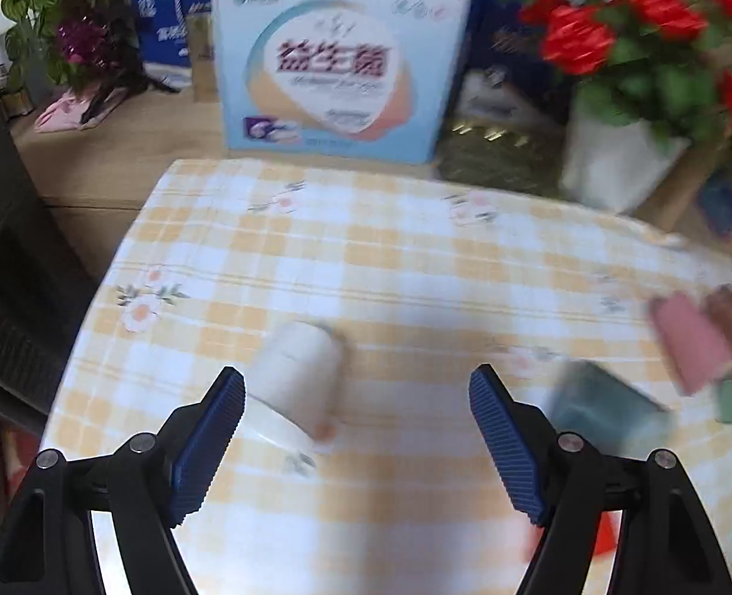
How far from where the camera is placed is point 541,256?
35.8cm

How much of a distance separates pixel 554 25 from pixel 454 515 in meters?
0.428

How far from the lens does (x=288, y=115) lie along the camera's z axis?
404 mm

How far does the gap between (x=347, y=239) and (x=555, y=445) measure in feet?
0.940

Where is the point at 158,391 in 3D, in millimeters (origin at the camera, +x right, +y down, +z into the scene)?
(-152, 72, 232)

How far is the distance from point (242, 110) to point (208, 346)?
0.306m

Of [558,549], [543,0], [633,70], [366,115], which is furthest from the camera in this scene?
[366,115]

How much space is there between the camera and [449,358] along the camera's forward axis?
28.0cm

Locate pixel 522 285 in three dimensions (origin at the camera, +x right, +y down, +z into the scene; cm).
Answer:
(15.2, -1.0, 33.2)

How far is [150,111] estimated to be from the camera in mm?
494

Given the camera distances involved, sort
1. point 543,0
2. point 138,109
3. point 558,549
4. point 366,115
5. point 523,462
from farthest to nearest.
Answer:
point 138,109, point 366,115, point 543,0, point 523,462, point 558,549

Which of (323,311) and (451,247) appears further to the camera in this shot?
(451,247)

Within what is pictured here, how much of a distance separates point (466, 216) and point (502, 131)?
0.294m

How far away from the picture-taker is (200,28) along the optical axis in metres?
0.405

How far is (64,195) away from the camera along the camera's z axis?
37.3 cm

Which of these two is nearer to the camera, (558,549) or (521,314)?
(558,549)

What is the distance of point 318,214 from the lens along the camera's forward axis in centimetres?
35.0

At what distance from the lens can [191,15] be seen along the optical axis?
392mm

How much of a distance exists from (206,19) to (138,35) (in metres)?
0.180

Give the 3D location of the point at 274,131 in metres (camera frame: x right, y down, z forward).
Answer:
(-0.117, -0.212, 0.423)

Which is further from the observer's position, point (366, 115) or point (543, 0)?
point (366, 115)

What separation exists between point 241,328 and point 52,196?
16.05 inches

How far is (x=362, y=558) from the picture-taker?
190mm
